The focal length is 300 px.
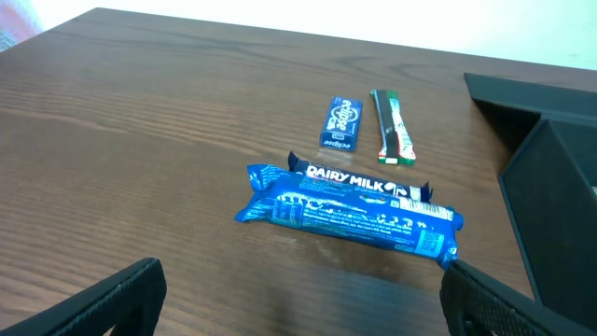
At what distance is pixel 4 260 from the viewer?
237 millimetres

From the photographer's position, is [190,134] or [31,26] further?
[31,26]

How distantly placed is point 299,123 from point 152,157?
174 mm

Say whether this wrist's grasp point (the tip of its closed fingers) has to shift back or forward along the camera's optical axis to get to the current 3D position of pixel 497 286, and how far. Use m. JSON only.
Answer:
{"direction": "back", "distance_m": 0.021}

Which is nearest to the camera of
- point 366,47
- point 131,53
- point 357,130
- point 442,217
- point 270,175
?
point 442,217

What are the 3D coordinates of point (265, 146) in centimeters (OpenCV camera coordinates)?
(-4.1, -2.6, 34.7)

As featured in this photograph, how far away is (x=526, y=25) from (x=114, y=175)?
2.187 ft

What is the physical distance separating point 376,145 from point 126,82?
1.184 feet

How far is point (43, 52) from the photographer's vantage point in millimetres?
484

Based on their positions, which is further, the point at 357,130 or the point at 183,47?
the point at 183,47

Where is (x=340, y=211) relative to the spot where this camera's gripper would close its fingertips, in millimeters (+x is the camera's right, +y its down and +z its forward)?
(33, 0, 147)

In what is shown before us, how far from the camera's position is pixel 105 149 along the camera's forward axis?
332 mm

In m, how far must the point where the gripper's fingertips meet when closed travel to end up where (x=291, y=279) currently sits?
0.15

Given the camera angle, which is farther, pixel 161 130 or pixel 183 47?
pixel 183 47

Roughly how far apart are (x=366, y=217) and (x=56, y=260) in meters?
0.25

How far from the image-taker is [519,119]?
40.9 cm

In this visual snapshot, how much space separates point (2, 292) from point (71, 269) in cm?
4.3

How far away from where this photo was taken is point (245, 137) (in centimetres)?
35.7

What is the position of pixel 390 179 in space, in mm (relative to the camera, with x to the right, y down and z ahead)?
(94, 11, 318)

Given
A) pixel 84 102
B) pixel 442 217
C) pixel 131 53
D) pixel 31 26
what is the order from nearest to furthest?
pixel 442 217 → pixel 84 102 → pixel 131 53 → pixel 31 26

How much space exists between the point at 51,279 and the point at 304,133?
271mm

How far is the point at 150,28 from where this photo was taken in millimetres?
569

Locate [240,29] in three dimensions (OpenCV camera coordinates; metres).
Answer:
(-0.118, -0.270, 0.586)

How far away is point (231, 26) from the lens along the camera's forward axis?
595 millimetres

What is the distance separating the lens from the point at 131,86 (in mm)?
425

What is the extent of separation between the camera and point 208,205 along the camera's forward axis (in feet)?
0.93

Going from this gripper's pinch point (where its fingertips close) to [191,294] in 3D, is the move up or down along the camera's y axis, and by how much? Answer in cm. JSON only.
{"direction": "down", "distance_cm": 6.0}
